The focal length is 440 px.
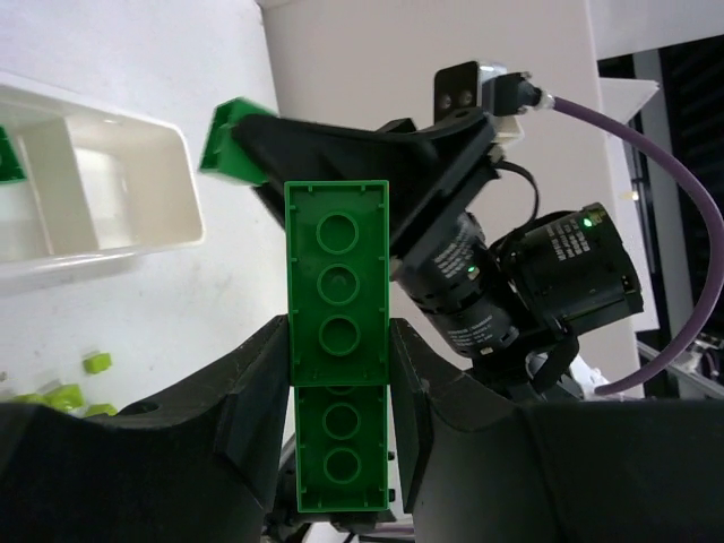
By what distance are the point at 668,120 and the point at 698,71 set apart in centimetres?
47.0

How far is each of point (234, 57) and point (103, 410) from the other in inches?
20.35

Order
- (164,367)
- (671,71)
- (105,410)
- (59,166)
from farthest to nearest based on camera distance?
(671,71), (164,367), (105,410), (59,166)

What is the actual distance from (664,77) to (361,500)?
14.302 feet

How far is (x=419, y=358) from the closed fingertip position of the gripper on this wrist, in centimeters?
4.9

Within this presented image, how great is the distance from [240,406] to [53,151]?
0.276 meters

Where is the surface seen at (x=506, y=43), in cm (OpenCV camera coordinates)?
(24.1, -39.7, 74.4)

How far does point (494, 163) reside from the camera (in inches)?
8.97

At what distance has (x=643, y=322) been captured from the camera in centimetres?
210.9

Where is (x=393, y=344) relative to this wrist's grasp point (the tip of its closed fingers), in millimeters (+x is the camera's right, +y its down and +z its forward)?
(14, 3, -23)

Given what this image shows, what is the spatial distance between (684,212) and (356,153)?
4.308 meters

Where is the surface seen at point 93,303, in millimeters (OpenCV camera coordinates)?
(-199, 19, 322)

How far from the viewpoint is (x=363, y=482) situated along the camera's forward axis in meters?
0.152

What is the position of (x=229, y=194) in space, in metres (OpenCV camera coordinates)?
(-0.169, -0.105, 0.552)

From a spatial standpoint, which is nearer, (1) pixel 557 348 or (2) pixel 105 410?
(1) pixel 557 348

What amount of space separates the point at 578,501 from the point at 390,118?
0.817m

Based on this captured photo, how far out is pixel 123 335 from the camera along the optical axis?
345 millimetres

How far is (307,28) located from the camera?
803 mm

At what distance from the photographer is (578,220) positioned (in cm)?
24.4

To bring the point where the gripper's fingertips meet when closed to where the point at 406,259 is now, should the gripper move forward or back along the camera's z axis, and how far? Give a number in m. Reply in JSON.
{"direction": "forward", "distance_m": 0.062}

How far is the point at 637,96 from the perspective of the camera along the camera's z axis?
133.7 cm

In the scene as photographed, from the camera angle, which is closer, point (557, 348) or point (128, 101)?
point (557, 348)

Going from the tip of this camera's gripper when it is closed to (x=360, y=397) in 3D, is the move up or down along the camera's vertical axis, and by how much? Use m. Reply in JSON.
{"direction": "down", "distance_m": 0.024}

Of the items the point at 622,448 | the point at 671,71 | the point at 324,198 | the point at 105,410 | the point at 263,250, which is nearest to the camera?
the point at 622,448

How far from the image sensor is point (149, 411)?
7.1 centimetres

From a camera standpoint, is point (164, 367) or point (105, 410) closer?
point (105, 410)

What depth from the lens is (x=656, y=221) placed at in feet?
12.087
